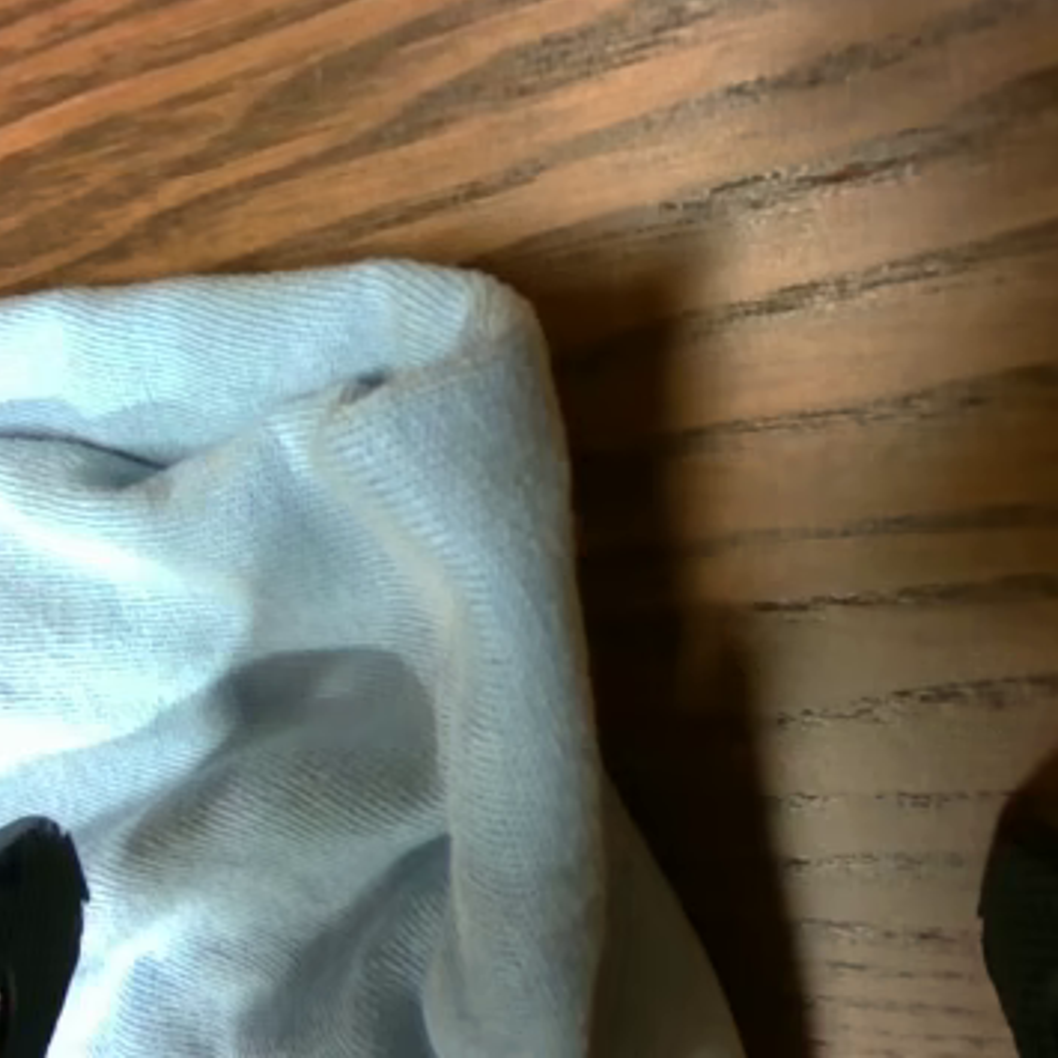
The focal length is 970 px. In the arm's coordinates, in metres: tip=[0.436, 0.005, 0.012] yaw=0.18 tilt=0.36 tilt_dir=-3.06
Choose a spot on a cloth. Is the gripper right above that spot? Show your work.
Cloth: at (84, 555)
Spot straight below the gripper: (528, 872)
Offset right in the image ≈ -0.057 m
Offset up in the image ≈ 0.022 m
Image right, in the arm's axes = (cos(yaw), sin(yaw)) = (cos(0.18), sin(0.18)) = (0.984, 0.179)
Image up, in the arm's axes = (-sin(yaw), cos(yaw)) = (-0.179, 0.984)
Move = offset right × image right + offset up × image up = -0.057 × (0.984, 0.179) + 0.022 × (-0.179, 0.984) = (-0.060, 0.011) m
Target = tip + move = (0.436, 0.005) + (-0.060, 0.011) = (0.376, 0.016) m
Length of the move = √((-0.060)² + 0.011²) = 0.061 m
Lined up (within 0.02 m)? 0.061 ≥ 0.02, so no
